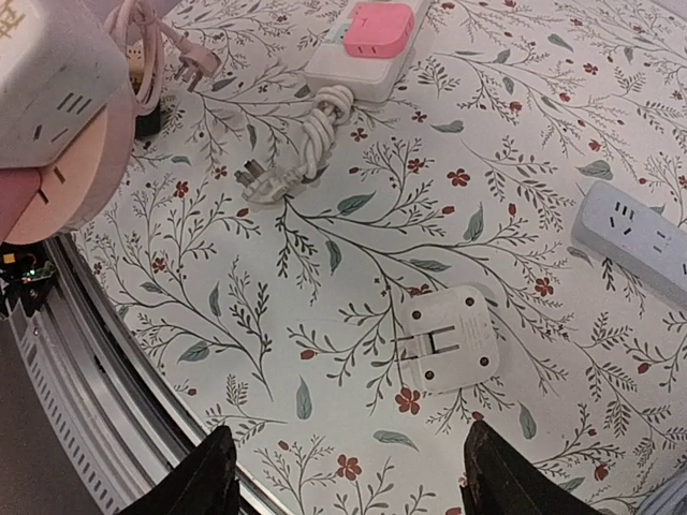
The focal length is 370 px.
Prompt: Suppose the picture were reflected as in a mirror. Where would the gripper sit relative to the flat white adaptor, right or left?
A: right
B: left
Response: A

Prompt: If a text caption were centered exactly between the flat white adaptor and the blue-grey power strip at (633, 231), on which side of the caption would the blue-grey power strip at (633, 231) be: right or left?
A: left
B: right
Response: B

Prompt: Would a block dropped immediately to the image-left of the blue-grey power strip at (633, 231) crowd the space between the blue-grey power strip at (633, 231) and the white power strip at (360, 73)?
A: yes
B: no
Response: A

